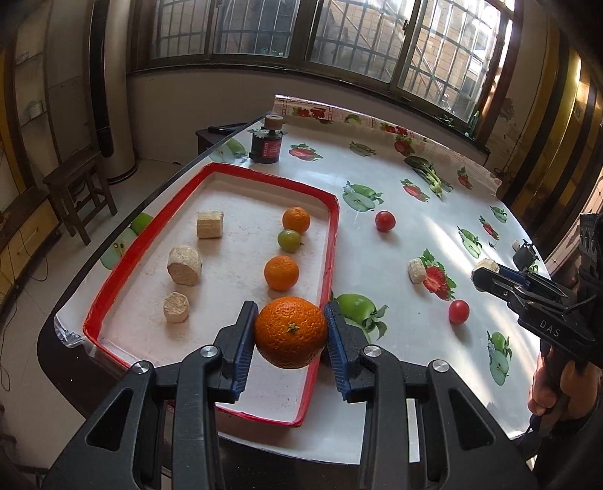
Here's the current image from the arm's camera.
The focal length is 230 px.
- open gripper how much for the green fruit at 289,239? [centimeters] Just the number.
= 2.7
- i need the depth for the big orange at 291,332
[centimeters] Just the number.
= 9.6
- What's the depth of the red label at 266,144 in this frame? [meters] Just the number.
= 0.399
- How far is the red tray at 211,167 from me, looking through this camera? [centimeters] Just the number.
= 33.3
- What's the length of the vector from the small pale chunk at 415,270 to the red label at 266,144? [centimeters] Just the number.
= 32.8
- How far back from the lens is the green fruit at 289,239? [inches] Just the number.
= 10.5
